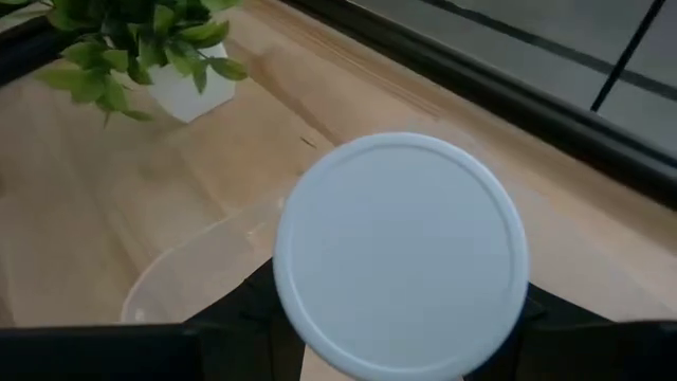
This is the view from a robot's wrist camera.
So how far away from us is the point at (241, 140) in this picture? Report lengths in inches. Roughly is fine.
11 inches
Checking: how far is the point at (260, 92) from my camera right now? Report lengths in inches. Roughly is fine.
12 inches
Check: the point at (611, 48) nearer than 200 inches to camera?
yes
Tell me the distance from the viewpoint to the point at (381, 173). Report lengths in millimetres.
66 millimetres
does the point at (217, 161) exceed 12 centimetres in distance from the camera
yes
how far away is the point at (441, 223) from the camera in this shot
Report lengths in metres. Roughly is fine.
0.06 metres
